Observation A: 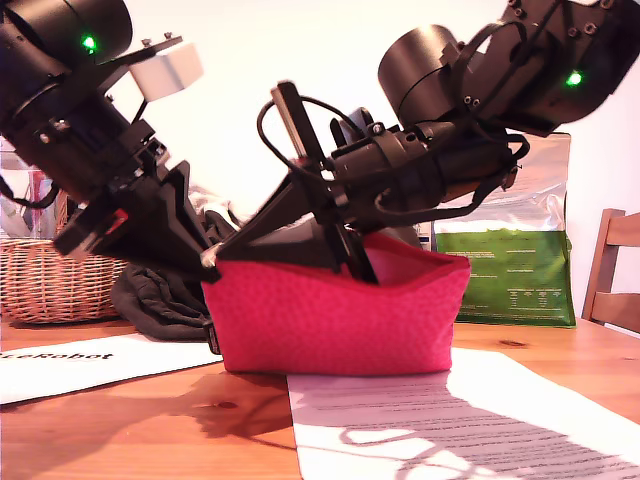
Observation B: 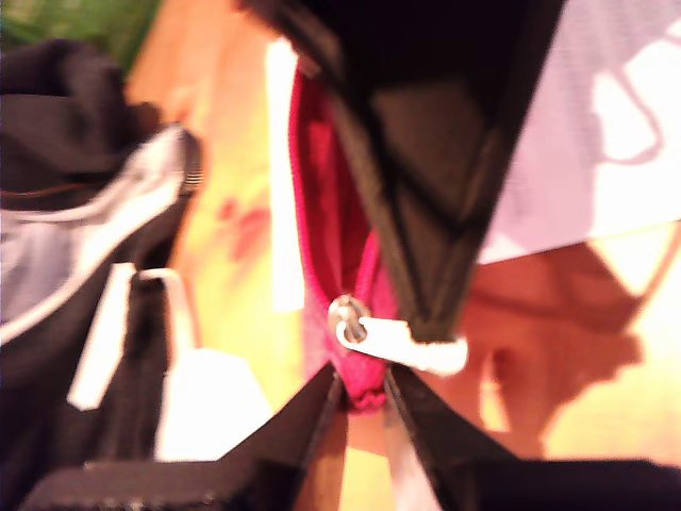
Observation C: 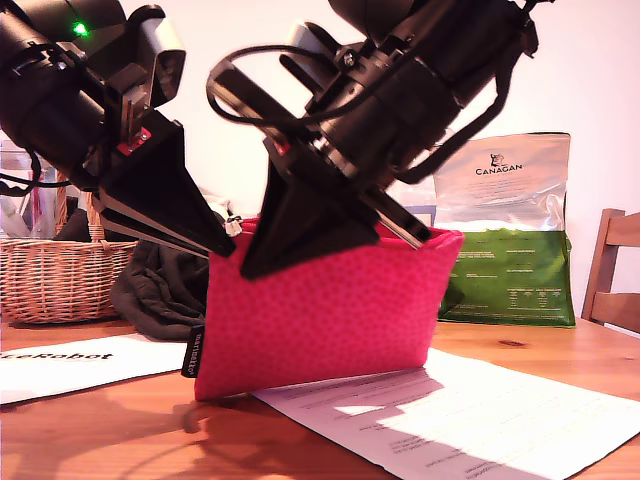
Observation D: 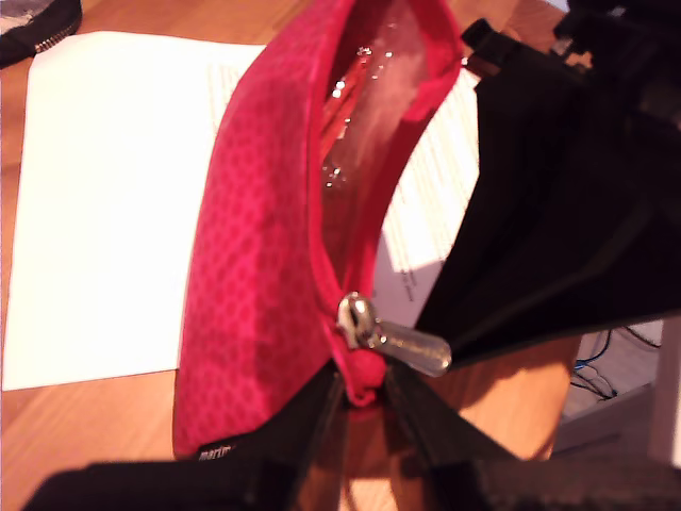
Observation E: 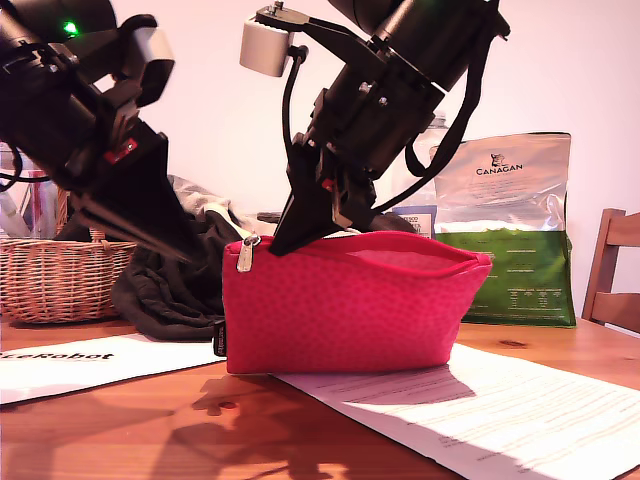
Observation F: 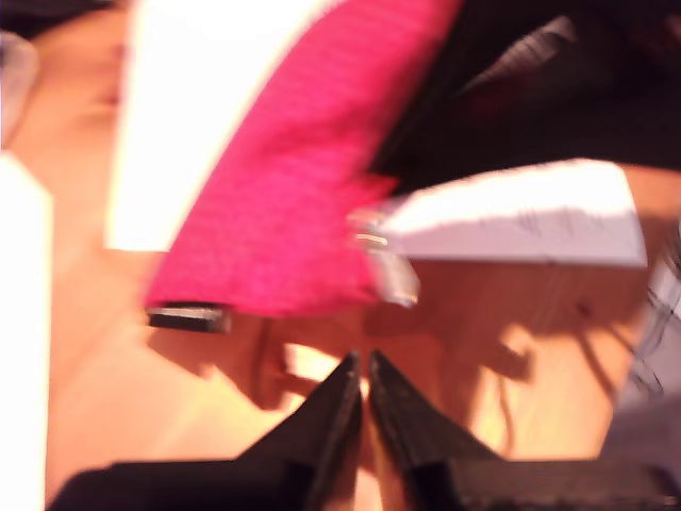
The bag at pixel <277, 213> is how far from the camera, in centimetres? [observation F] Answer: 14.6
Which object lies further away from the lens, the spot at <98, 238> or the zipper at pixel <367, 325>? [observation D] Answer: spot at <98, 238>
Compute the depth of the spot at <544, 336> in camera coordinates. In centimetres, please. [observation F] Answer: 26.2
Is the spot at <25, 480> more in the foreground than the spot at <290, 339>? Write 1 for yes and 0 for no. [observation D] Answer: 0
